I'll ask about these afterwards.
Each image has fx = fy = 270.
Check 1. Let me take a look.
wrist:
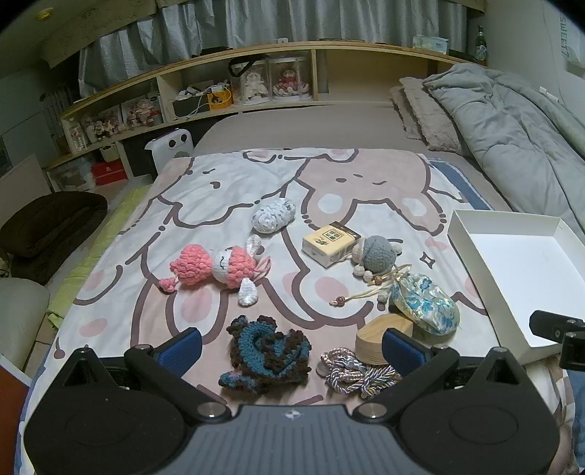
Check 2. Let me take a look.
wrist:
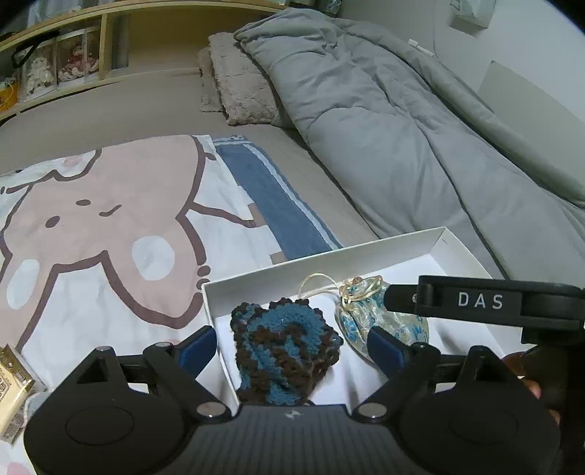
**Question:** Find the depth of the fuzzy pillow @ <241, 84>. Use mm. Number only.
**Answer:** 508

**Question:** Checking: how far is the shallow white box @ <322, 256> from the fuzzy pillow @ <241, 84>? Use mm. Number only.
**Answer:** 508

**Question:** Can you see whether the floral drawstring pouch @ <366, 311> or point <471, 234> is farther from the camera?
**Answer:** point <471, 234>

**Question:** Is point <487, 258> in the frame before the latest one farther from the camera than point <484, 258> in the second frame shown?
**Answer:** yep

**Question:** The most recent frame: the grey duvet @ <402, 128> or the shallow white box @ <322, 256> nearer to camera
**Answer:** shallow white box

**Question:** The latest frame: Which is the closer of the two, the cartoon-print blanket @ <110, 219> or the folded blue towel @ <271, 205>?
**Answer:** cartoon-print blanket

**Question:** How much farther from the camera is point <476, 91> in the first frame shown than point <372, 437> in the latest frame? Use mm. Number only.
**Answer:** 530

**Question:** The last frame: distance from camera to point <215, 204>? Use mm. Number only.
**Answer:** 298

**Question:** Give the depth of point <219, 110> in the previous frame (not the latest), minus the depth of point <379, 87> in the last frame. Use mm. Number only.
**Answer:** 579

